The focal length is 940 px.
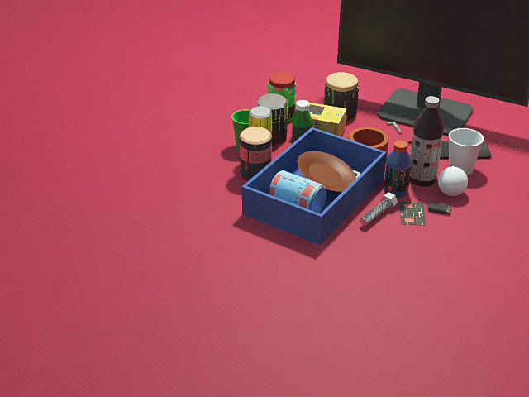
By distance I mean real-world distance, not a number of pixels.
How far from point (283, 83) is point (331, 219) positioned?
0.48m

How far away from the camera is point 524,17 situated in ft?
7.18

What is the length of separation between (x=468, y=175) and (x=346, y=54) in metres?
0.49

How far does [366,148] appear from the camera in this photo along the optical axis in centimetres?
217.1

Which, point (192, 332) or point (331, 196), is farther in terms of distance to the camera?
point (331, 196)

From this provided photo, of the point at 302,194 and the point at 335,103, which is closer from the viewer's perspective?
the point at 302,194

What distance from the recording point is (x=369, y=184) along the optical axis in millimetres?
2122

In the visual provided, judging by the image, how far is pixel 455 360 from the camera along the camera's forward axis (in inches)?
67.55

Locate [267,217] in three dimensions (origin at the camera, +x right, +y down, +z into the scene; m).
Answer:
(0.006, 0.042, 2.039)

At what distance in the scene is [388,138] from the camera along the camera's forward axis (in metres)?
2.25

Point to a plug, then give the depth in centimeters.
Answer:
(439, 208), 208.4 centimeters

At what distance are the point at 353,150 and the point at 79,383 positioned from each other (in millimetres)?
876

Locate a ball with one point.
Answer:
(453,181)

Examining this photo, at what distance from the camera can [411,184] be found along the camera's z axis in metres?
2.18

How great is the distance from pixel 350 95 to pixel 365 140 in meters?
0.13

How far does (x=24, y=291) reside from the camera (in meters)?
1.86

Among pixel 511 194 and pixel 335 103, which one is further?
pixel 335 103

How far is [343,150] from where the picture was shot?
2.21 metres

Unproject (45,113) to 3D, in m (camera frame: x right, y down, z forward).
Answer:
(-0.568, -0.220, 2.432)
